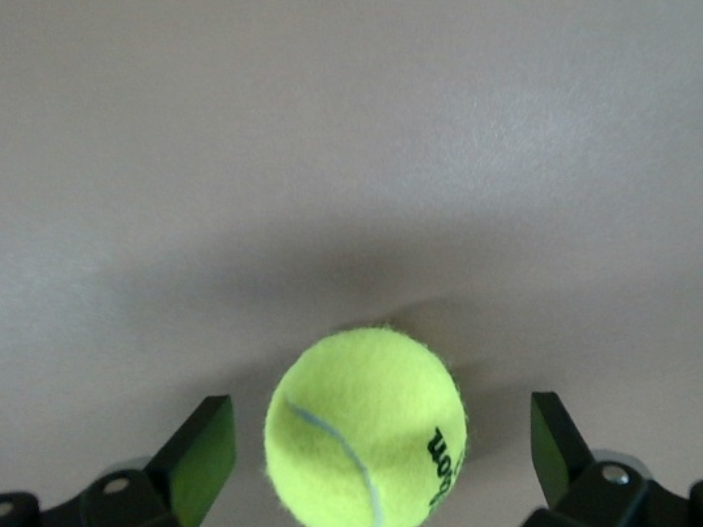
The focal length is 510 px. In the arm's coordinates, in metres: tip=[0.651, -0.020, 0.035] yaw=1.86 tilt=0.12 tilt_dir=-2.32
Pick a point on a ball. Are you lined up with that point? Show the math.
Ball: at (364, 429)
Where the gripper would land: (383, 403)
Error right in the image ≈ -0.004 m
Error up in the image ≈ -0.002 m
Image right, in the arm's axes = (cos(yaw), sin(yaw)) = (cos(1.86), sin(1.86)) = (-0.285, 0.958)
Image up, in the arm's axes = (-sin(yaw), cos(yaw)) = (-0.958, -0.285)
Move = error right × image right + error up × image up = -0.004 × (-0.285, 0.958) + (-0.002) × (-0.958, -0.285) = (0.003, -0.003) m
New position = tip + move = (0.651, -0.020) + (0.003, -0.003) = (0.654, -0.023) m
Distance to move = √(0.003² + (-0.003)²) = 0.004 m
Lined up (within 0.02 m)? 0.004 < 0.02, so yes
